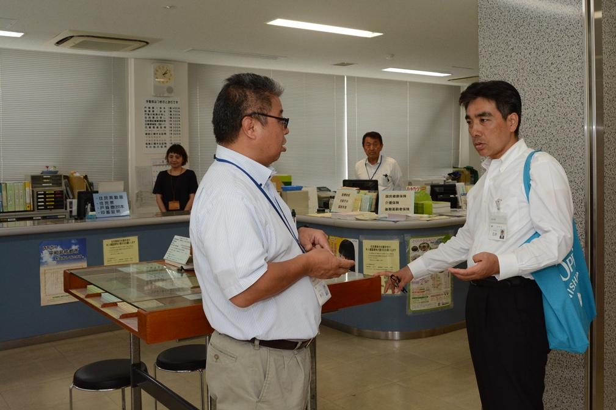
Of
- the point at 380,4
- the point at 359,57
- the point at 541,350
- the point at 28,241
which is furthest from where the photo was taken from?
the point at 359,57

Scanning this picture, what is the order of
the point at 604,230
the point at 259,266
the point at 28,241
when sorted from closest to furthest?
the point at 259,266, the point at 604,230, the point at 28,241

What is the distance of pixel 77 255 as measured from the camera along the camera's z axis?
469cm

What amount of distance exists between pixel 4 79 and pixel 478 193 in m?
6.77

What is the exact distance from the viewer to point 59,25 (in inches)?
237

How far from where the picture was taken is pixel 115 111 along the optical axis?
8.11 metres

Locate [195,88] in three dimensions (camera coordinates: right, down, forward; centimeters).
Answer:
(-159, -164, 866)

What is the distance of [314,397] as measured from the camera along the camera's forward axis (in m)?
2.43

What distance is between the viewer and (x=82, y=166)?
7.89 meters

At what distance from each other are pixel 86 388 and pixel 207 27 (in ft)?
14.6

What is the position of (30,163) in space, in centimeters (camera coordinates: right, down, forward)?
(-339, -50, 752)

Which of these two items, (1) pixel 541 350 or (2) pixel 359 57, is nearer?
(1) pixel 541 350

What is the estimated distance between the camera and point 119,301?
7.22 ft

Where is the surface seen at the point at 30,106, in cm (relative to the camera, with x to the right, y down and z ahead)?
(-337, -120, 748)

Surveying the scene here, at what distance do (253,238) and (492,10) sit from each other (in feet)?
5.51

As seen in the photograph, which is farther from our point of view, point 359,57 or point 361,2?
point 359,57

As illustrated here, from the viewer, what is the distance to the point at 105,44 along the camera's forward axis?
6.83 meters

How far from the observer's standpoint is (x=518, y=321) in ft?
6.50

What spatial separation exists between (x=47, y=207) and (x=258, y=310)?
20.9ft

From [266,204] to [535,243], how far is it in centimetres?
83

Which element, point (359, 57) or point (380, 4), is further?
point (359, 57)

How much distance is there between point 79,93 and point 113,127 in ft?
1.94

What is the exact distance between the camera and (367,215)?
16.1 feet
